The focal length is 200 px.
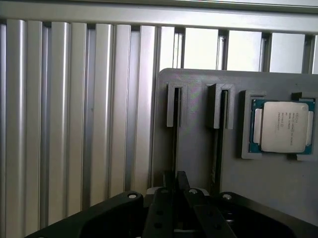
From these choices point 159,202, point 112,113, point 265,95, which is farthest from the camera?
point 112,113

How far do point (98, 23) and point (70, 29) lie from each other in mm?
26

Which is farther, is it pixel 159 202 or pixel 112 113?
pixel 112 113

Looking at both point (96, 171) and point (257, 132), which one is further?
point (96, 171)

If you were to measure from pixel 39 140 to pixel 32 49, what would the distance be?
0.085 metres

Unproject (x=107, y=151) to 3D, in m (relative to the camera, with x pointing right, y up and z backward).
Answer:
(-0.048, -0.029, -0.183)

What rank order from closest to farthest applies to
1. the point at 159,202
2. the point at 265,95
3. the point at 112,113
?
1. the point at 159,202
2. the point at 265,95
3. the point at 112,113

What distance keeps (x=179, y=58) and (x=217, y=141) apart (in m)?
0.082

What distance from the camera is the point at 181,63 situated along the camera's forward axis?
18.0cm

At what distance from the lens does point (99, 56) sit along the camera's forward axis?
17.8 cm

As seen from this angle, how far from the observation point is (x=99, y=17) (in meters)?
0.176

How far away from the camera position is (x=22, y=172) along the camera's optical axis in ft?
0.602

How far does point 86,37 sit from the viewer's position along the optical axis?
178 millimetres

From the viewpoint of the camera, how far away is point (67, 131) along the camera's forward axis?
0.601ft

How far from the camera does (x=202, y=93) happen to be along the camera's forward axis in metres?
0.171

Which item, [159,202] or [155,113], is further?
[155,113]

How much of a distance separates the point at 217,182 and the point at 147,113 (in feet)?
0.279

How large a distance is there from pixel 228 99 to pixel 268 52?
2.88 inches

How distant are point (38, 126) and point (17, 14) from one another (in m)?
0.103

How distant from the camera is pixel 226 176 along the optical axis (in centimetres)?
17.5

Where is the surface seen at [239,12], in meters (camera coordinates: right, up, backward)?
(0.076, 0.102, -0.181)

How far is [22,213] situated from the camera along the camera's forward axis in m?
0.184

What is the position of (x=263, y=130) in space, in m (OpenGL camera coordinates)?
(0.086, -0.007, -0.160)
